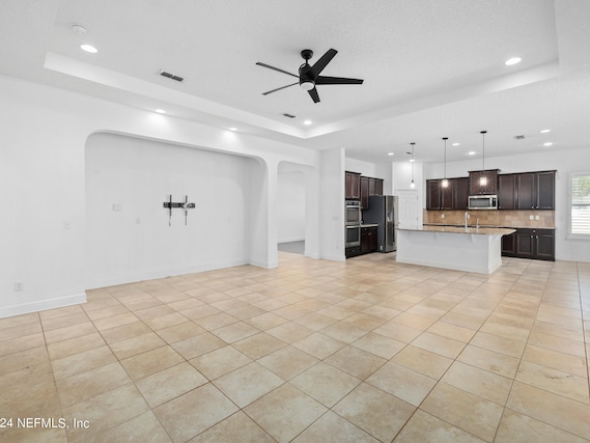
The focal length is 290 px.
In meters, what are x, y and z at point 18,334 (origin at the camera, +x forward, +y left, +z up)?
(3.36, 3.03, -1.24)

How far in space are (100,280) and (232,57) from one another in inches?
167

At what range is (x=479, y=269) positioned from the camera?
239 inches

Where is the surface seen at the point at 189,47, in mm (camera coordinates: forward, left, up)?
(3410, 1199, 1986)

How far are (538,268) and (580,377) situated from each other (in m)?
5.39

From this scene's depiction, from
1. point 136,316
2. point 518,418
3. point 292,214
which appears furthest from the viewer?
point 292,214

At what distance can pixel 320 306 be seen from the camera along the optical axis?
411cm

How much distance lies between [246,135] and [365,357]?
16.8 feet

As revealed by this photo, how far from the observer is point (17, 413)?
2079 mm

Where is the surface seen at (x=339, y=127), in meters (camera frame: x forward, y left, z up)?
(5.98, -0.92, 1.93)

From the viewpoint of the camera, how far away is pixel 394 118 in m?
5.13

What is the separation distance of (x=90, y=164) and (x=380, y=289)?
525cm

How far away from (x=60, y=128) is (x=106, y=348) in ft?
10.3

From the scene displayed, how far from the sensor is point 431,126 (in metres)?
5.52

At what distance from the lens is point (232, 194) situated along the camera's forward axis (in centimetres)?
707

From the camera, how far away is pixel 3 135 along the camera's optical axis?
3.83 m

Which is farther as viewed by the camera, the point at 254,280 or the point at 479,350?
the point at 254,280

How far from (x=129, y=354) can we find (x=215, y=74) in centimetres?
351

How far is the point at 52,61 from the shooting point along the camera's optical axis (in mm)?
3646

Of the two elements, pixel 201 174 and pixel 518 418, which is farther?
pixel 201 174

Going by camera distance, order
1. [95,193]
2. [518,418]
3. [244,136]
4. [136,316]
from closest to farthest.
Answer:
1. [518,418]
2. [136,316]
3. [95,193]
4. [244,136]

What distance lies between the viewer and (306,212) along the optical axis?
8399 millimetres

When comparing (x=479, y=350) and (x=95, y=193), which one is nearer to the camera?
(x=479, y=350)
